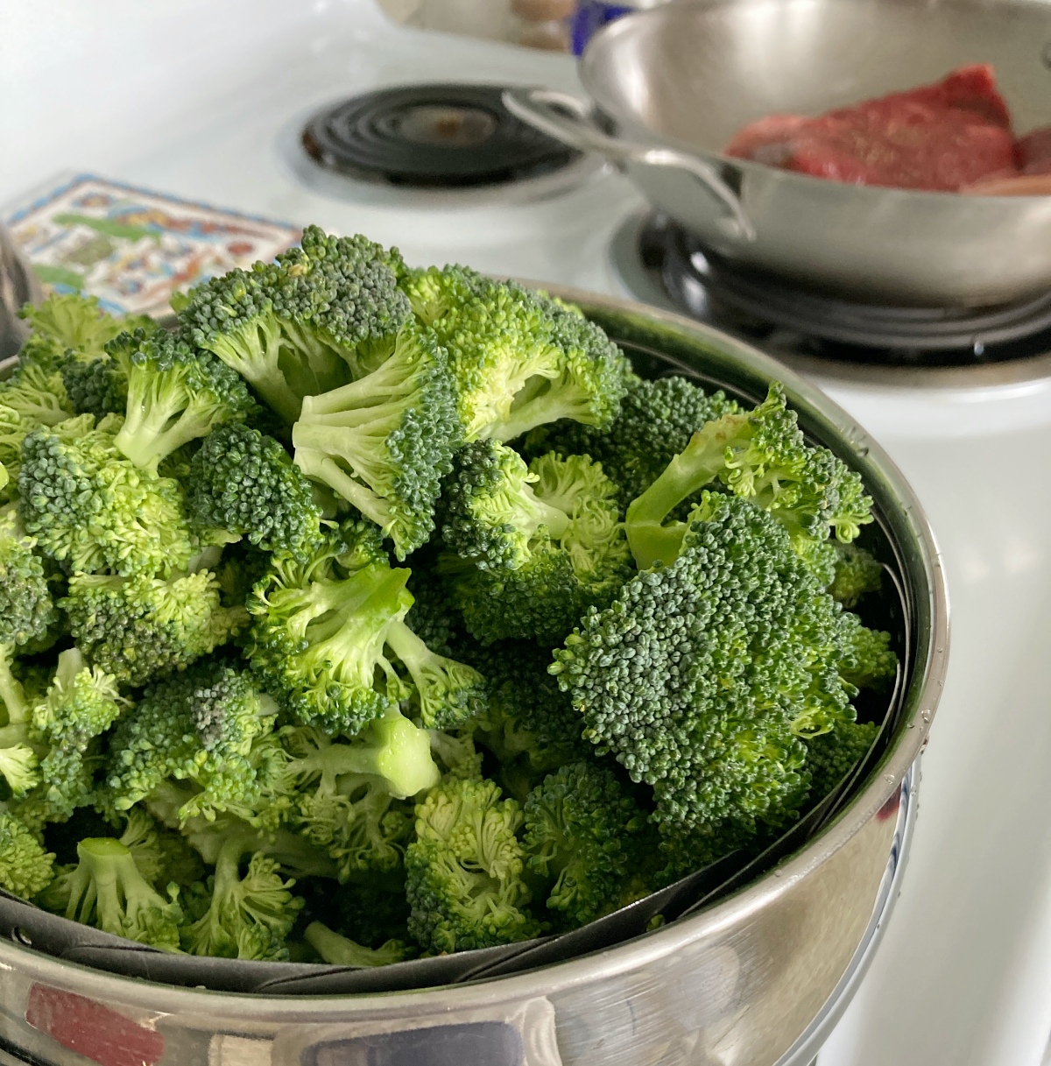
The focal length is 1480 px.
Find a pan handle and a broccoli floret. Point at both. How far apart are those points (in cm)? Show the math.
Pan handle: pixel (590, 137), depth ≈ 58.3 cm
Broccoli floret: pixel (715, 678), depth ≈ 38.1 cm
Difference across the image ≈ 19.4 cm
Depth difference = 58.3 - 38.1 = 20.2 cm
Distance = sqrt(difference across the image^2 + depth difference^2) = sqrt(19.4^2 + 20.2^2) = 28.0 cm
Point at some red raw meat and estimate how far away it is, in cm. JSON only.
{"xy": [897, 137], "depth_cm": 67.7}
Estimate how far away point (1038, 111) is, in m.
0.739
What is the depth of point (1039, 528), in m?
0.519
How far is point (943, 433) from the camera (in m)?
0.556
